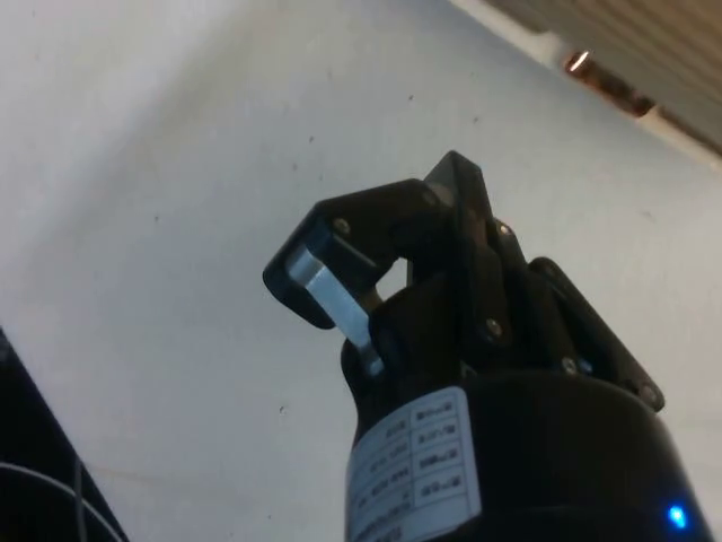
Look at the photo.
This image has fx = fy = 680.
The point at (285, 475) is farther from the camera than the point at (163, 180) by 192 millimetres.
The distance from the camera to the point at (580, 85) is 434 millimetres.
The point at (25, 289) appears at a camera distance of 562 millimetres.
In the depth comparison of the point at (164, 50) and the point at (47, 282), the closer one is the point at (164, 50).
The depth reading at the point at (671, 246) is 499 millimetres.
